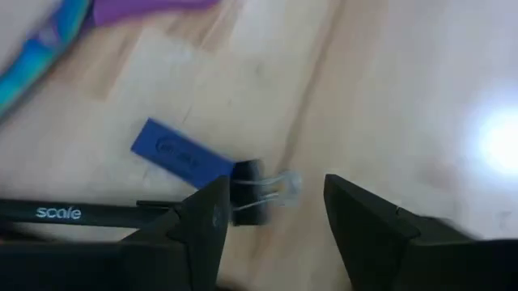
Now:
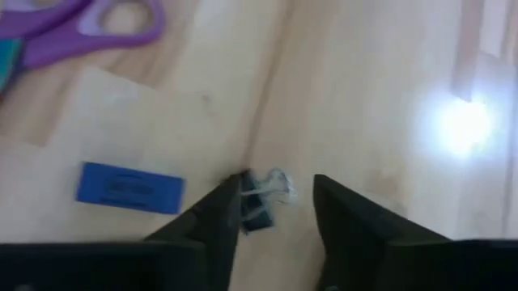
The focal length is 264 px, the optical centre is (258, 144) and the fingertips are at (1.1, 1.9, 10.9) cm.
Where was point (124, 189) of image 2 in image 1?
[170, 153]
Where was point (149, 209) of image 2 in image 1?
[188, 179]
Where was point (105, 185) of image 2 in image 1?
[157, 145]
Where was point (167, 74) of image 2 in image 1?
[223, 39]
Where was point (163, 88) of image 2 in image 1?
[219, 52]
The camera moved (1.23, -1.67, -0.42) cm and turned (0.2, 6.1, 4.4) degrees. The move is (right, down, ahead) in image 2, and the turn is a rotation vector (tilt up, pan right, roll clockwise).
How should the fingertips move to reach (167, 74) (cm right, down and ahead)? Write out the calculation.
In image 1: (223, 39)
Lens distortion: small
With the camera's turn undone = (223, 39) rotated by (-0.2, -6.1, -4.4) degrees = (186, 42)
Disparity in y = 42 - 74 = -32 px
Pixels from centre = 42 - 144 = -102 px
Depth = (focal length × move down - pixels from centre × move ahead) / disparity = (264 × (-1.67) - (-102) × (-0.42)) / (-32) = (-440.88 - 42.84) / (-32) = -483.72 / (-32) = 15.1 cm
Right of the camera = (x - centre x) × depth / focal length = (167 - 258) × 15.1 / 264 = -5.2 cm
Down from the camera = (y - centre y) × depth / focal length = (74 - 144) × 15.1 / 264 = -4.0 cm
From the fingertips = (right, down, depth) - fingertips = (-5.2, -4.0, 15.1) - (1.1, 1.9, 10.9) = (-6.3, -5.9, 4.2) cm
If I closed now, would that point be between the fingertips? no
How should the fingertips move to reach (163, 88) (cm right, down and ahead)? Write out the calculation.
In image 1: (219, 52)
Lens distortion: small
With the camera's turn undone = (219, 52) rotated by (-0.2, -6.1, -4.4) degrees = (183, 55)
Disparity in y = 55 - 88 = -33 px
Pixels from centre = 55 - 144 = -89 px
Depth = (focal length × move down - pixels from centre × move ahead) / disparity = (264 × (-1.67) - (-89) × (-0.42)) / (-33) = (-440.88 - 37.38) / (-33) = -478.26 / (-33) = 14.5 cm
Right of the camera = (x - centre x) × depth / focal length = (163 - 258) × 14.5 / 264 = -5.2 cm
Down from the camera = (y - centre y) × depth / focal length = (88 - 144) × 14.5 / 264 = -3.1 cm
From the fingertips = (right, down, depth) - fingertips = (-5.2, -3.1, 14.5) - (1.1, 1.9, 10.9) = (-6.3, -5.0, 3.6) cm
If I closed now, would that point be between the fingertips? no
